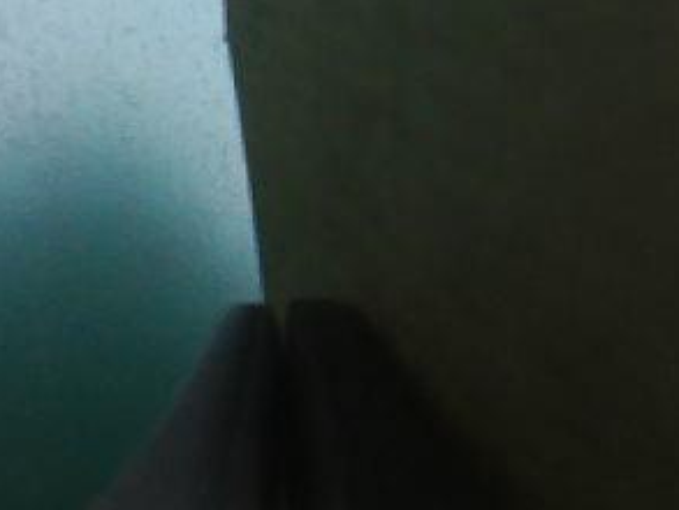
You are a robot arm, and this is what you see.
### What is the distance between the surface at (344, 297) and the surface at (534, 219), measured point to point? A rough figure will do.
4 cm

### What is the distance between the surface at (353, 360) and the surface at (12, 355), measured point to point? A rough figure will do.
26 cm

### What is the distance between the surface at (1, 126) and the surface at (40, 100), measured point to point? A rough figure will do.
2 cm

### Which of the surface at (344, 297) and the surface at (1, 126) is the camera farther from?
the surface at (1, 126)

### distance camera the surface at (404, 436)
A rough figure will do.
9 cm

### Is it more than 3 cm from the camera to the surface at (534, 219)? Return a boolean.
true

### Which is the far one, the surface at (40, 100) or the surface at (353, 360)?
the surface at (40, 100)

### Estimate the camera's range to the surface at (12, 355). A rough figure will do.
34 cm

